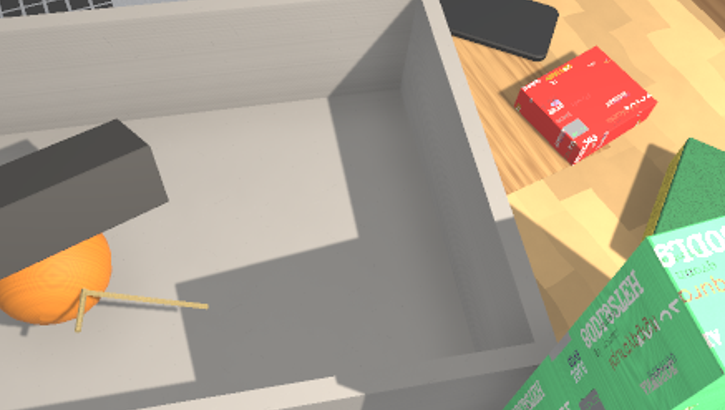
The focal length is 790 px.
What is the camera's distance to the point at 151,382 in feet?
1.756

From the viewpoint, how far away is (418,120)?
0.630 metres

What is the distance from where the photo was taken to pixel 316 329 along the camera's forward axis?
564mm

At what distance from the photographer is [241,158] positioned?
631 mm

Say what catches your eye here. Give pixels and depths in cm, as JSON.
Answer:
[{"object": "box", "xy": [47, 201], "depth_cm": 44.5}, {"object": "phone", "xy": [493, 17], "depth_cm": 72.3}]

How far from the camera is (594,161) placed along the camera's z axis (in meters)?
0.661

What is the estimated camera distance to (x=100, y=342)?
54.6cm

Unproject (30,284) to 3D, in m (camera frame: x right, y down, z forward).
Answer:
(-0.208, 0.050, 0.488)

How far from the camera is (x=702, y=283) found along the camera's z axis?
28.9 cm

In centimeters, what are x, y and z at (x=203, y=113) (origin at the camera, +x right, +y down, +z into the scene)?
(-13.3, -7.6, 64.9)

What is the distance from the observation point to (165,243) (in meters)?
0.588

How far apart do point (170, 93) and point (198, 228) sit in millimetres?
113
